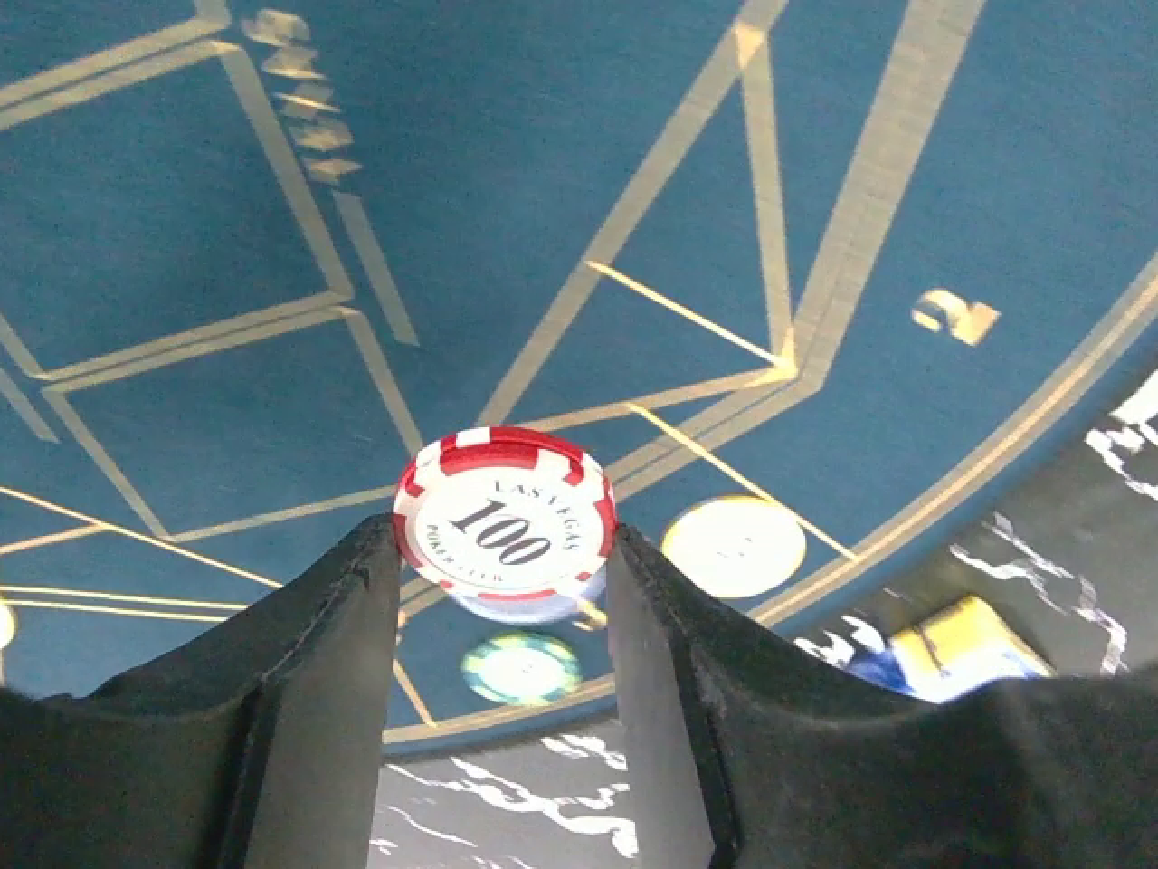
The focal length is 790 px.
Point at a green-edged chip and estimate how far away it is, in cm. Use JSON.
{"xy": [522, 667], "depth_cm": 28.0}
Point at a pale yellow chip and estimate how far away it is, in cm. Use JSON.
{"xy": [733, 544], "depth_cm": 24.2}
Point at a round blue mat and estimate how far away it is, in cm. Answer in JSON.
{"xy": [522, 163], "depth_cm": 17.2}
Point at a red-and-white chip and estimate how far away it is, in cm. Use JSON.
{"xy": [505, 522], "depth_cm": 13.6}
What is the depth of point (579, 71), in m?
0.16
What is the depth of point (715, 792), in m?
0.07
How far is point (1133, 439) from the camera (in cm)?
22.6
